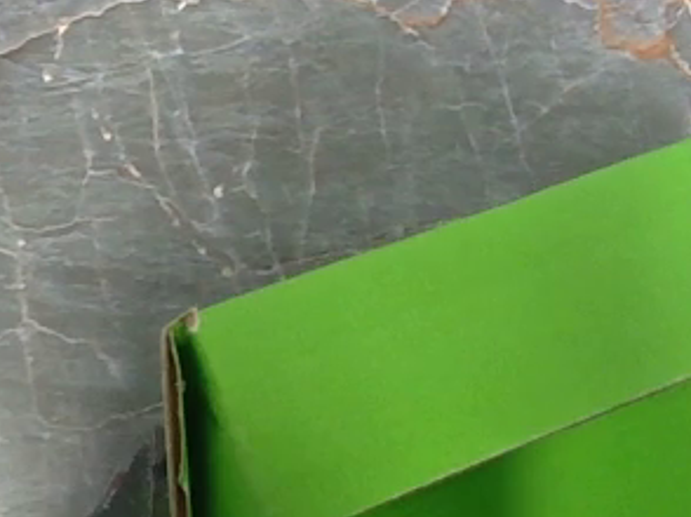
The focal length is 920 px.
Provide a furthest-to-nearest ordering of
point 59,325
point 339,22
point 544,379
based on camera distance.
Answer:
point 339,22 > point 59,325 > point 544,379

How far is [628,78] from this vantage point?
196 mm

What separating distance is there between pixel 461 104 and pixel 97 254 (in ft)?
0.25

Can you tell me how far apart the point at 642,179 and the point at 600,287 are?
0.01m

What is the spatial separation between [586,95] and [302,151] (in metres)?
0.06

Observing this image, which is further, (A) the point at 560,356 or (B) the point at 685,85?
(B) the point at 685,85

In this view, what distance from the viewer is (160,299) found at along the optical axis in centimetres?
16.0

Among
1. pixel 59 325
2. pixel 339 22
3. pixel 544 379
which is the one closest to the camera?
pixel 544 379

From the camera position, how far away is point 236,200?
168 millimetres

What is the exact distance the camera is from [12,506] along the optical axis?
14.5cm

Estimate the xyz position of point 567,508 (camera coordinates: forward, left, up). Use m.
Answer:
(0.164, -0.038, -0.044)

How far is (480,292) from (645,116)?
0.396 ft

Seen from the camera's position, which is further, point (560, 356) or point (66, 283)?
point (66, 283)

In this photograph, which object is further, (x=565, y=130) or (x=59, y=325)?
(x=565, y=130)

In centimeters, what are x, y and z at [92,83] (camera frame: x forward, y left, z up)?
(16.5, 4.6, 3.2)

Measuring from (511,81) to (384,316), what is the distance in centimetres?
11.2

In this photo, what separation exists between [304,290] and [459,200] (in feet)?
0.31

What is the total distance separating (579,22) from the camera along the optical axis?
0.642 feet

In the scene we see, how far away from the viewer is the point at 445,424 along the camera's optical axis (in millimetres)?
83

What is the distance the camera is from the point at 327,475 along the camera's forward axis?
8.3cm

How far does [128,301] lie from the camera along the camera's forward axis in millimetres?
158

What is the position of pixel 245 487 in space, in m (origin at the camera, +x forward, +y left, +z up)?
(0.085, 0.009, -0.022)

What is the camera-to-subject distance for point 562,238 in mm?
90
